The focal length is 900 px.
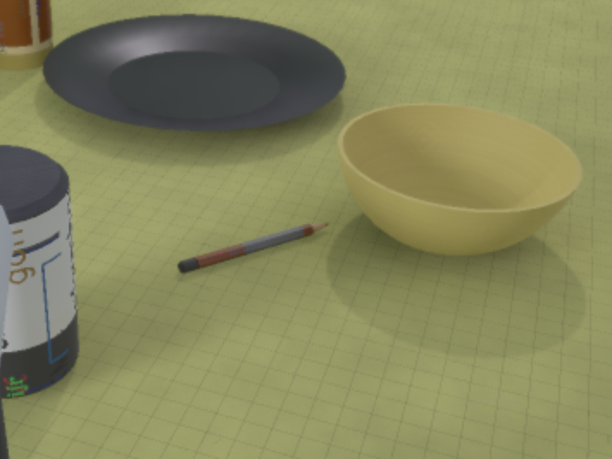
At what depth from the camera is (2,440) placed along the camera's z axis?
27.1cm

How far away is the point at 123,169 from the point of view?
651 millimetres

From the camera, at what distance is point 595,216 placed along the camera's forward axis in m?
0.653

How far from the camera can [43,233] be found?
1.302ft

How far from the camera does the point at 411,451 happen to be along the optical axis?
43.8cm

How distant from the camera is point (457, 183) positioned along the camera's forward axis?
654mm

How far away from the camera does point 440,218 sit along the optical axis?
1.758 ft

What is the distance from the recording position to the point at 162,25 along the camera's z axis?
869 millimetres
